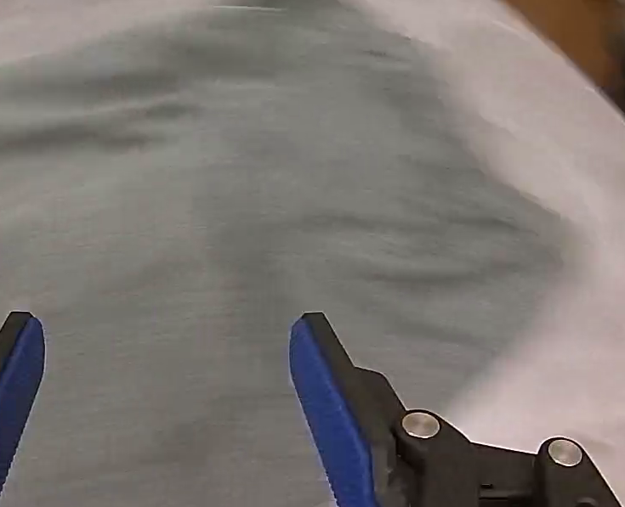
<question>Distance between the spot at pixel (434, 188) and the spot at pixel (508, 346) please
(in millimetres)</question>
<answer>80 mm</answer>
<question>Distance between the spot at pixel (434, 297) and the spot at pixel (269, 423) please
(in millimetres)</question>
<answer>84 mm</answer>
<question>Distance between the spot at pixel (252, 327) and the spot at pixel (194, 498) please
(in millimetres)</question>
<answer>69 mm</answer>
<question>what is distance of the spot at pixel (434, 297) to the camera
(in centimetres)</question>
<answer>22 cm</answer>
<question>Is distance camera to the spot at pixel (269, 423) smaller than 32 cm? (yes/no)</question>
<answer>yes</answer>
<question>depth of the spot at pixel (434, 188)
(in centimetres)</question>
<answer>24 cm</answer>
